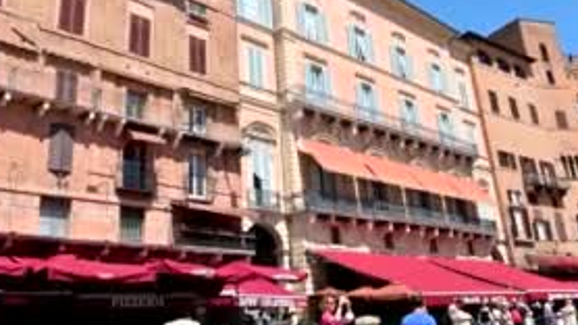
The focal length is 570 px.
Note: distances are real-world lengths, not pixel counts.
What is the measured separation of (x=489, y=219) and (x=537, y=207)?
5497 mm

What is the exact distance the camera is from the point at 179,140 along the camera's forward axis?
20.7 meters

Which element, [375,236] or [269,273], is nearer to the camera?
[269,273]

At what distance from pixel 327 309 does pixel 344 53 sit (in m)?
21.3

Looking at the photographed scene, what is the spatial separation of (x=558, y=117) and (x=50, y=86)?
35155 mm

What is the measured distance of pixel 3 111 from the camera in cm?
1698

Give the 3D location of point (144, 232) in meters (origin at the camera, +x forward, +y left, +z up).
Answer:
(19.16, 4.84, -2.28)

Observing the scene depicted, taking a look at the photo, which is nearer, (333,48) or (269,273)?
(269,273)

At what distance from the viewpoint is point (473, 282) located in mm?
23495

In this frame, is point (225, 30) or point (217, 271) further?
point (225, 30)

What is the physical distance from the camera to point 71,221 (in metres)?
17.6

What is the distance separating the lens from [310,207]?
23.3 metres

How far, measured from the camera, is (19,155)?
1706 cm

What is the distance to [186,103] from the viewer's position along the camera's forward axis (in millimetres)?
21923

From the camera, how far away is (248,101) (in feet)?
79.4

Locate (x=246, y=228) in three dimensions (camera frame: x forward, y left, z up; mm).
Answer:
(22158, 1670, -2460)

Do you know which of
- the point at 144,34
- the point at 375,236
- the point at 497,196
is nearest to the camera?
the point at 144,34

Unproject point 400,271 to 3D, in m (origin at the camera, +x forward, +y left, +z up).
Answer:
(22.41, -4.21, -4.11)

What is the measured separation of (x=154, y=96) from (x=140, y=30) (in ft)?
8.84

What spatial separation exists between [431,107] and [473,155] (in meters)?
3.65

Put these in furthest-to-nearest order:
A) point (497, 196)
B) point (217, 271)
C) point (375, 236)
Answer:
point (497, 196) > point (375, 236) > point (217, 271)

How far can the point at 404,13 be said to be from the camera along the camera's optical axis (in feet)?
111

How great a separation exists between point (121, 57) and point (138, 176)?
444 cm
